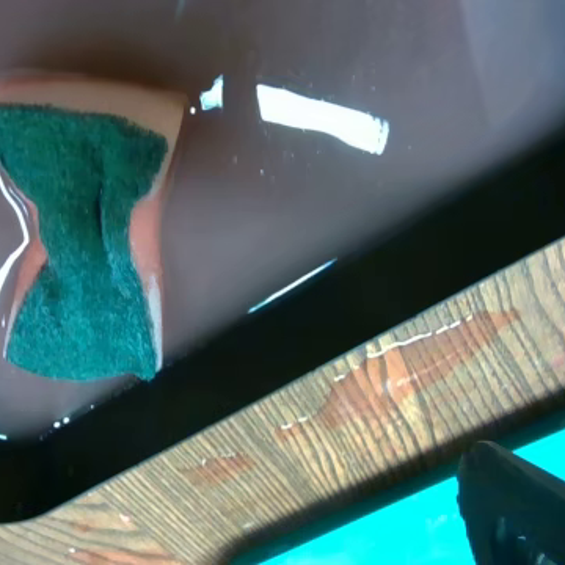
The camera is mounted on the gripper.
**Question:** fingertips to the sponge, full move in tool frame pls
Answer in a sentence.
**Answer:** Getting the fingertips onto the sponge requires moving 3 cm to the left, 5 cm up and 5 cm forward.

